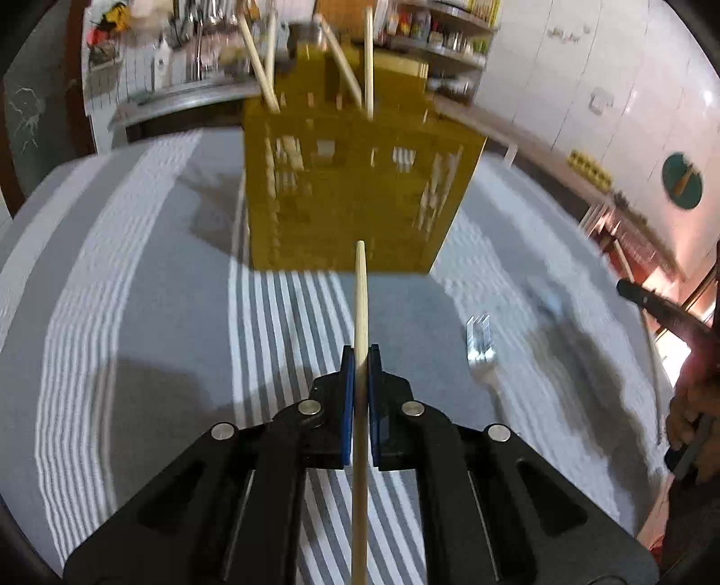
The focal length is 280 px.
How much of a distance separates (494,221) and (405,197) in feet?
0.70

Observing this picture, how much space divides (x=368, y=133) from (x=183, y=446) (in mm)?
207

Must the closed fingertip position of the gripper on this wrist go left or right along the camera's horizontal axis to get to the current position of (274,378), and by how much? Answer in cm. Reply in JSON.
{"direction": "left", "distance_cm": 5.1}

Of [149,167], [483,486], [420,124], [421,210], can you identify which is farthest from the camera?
[149,167]

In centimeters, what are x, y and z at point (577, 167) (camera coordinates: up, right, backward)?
(62.9, 114.4, -102.0)

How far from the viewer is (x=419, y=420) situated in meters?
0.07

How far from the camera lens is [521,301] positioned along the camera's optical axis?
24.1cm

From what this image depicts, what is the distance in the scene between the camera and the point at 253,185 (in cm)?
15.3

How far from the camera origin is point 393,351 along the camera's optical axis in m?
0.18

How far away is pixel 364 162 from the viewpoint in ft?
0.51

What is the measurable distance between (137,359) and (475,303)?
267mm

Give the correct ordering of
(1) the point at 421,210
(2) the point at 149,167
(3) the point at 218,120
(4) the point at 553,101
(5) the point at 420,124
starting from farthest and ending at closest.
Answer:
(4) the point at 553,101 → (3) the point at 218,120 → (2) the point at 149,167 → (1) the point at 421,210 → (5) the point at 420,124

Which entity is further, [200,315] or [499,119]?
[499,119]

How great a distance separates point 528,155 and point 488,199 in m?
1.01

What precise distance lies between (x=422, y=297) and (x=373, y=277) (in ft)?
0.14

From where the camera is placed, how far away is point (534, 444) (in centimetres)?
14.9

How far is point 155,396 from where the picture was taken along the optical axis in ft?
0.41

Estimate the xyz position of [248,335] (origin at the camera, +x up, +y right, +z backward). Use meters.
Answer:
(-0.032, -0.073, -0.170)

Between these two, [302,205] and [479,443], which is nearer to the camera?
[479,443]

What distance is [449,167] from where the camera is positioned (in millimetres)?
165

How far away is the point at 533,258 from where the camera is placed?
296 mm

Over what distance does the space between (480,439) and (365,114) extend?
0.16 metres

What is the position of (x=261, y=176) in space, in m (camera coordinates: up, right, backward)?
(0.066, -0.058, -0.149)

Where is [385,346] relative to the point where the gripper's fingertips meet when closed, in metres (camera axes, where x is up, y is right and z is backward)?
(-0.005, 0.018, -0.055)

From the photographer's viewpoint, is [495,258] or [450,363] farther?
[495,258]

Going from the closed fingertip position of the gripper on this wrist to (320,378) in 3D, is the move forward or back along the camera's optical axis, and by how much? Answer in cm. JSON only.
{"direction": "back", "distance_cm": 3.6}

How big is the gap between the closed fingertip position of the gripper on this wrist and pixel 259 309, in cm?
9.0
